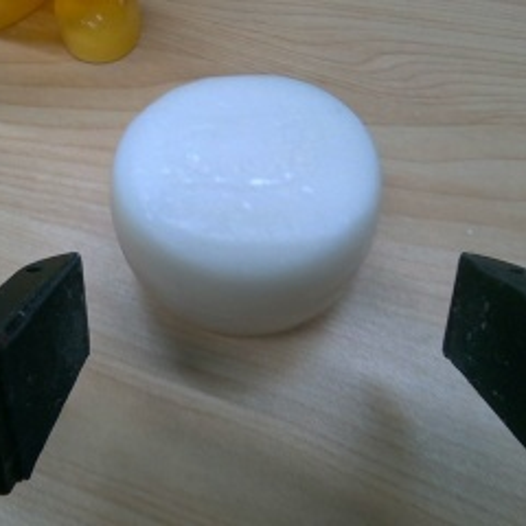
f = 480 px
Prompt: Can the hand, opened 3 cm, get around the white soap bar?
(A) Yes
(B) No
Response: B

